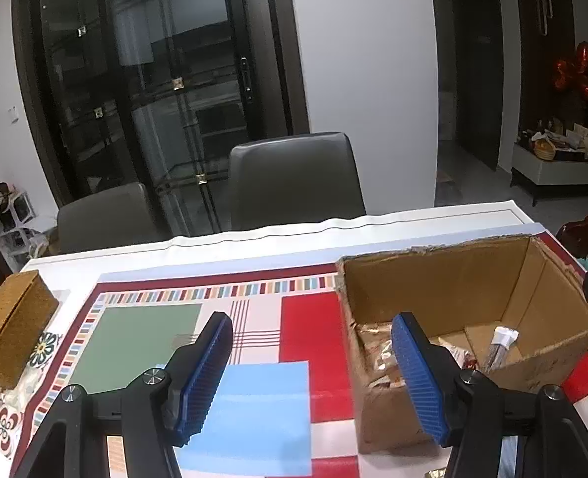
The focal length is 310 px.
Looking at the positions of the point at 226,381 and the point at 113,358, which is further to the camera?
the point at 113,358

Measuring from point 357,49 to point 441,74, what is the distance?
8.143 ft

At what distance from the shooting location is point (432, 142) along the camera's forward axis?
50.37 inches

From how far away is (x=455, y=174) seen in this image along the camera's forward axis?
240.7 centimetres

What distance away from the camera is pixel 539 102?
1680 millimetres

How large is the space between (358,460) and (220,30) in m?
1.507

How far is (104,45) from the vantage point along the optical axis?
3.583 feet

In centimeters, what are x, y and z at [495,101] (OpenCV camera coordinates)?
(183.1, -128.1, 215.0)

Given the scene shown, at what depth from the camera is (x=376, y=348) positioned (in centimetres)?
31.0

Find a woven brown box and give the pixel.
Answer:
(10,327)

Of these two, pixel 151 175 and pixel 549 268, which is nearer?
pixel 549 268

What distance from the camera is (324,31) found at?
1027 mm

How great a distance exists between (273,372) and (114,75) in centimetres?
158.7

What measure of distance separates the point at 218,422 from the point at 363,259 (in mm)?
255

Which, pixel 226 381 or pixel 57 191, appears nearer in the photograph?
pixel 226 381

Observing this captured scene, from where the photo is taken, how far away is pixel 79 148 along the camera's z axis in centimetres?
145.8

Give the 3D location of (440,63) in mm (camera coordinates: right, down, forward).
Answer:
(1634, -2005, 2755)

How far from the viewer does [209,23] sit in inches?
43.03
